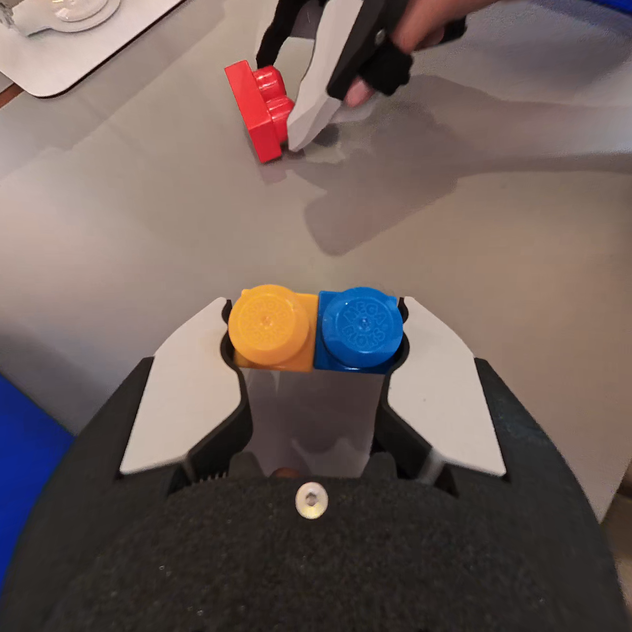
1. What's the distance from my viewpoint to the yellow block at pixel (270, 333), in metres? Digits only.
0.08
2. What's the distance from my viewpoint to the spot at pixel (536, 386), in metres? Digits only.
0.16
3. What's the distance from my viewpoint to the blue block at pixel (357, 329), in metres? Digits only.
0.08
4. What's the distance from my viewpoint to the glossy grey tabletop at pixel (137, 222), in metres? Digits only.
0.22
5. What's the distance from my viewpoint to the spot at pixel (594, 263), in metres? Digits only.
0.18
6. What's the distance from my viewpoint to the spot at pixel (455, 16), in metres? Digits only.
0.15
